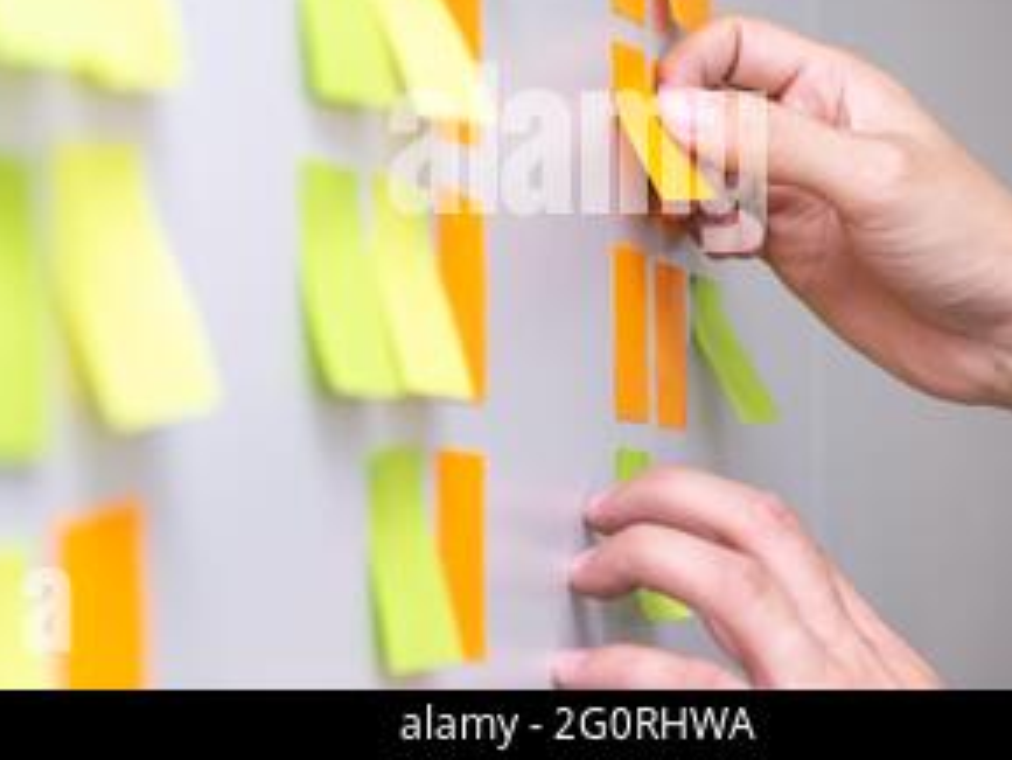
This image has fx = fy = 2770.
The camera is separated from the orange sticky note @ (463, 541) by 92.2 cm.
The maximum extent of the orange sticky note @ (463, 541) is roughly 6.9 cm.
